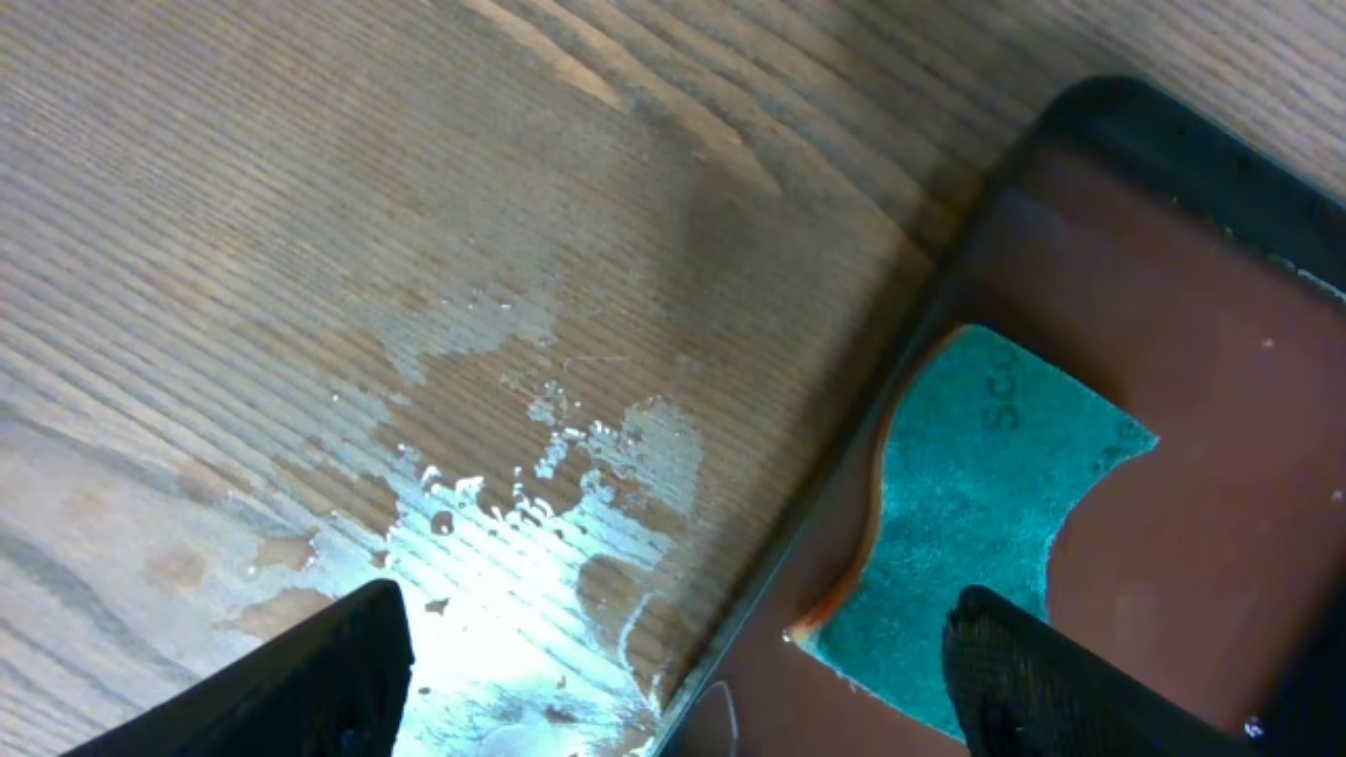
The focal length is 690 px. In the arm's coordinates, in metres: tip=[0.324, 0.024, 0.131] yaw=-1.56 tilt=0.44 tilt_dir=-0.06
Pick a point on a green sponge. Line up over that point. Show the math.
Green sponge: at (1006, 440)
Where the gripper would land: (661, 469)
Offset right in the image ≈ 0.104 m
Offset up in the image ≈ 0.015 m
Image right, in the arm's axes = (cos(yaw), sin(yaw)) = (cos(-1.56), sin(-1.56)) = (0.011, -1.000)
Image up, in the arm's axes = (-sin(yaw), cos(yaw)) = (1.000, 0.011)
Move = offset right × image right + offset up × image up = 0.104 × (0.011, -1.000) + 0.015 × (1.000, 0.011) = (0.016, -0.104) m
Goal = tip + move = (0.324, 0.024) + (0.016, -0.104) = (0.340, -0.080) m
Length of the move = √(0.016² + (-0.104)²) = 0.105 m
Already lined up (within 0.02 m)? 0.105 ≥ 0.02, so no
